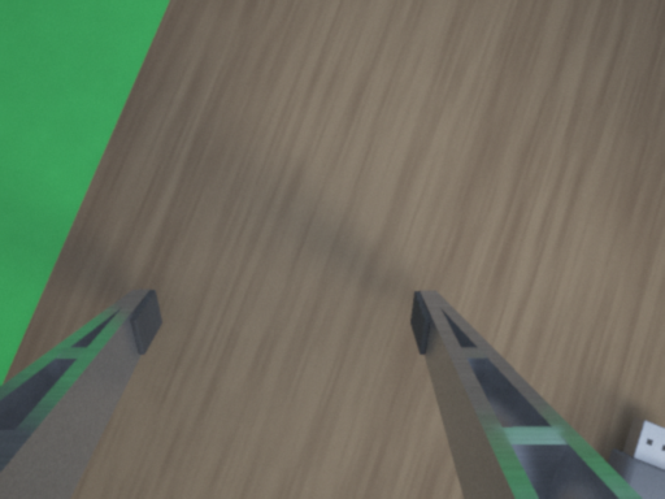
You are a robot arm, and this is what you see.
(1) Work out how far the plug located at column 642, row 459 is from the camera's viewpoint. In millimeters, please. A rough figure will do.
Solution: 126
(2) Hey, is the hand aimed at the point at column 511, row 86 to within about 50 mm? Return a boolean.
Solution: false
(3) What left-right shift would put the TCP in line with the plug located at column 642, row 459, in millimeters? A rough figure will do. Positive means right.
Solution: 107
